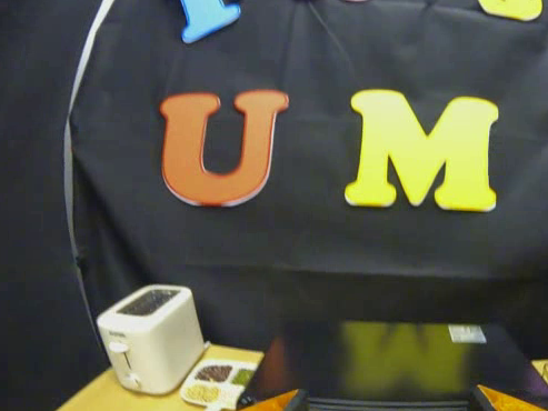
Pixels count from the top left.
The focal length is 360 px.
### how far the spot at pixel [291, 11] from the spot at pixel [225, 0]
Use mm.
211

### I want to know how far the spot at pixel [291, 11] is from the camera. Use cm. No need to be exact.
78

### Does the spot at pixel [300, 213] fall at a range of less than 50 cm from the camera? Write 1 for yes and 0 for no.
0

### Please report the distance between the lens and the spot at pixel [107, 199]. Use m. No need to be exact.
0.90

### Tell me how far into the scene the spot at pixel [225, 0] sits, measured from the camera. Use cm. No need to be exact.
83

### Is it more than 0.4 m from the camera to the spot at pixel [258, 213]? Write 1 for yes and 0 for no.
1

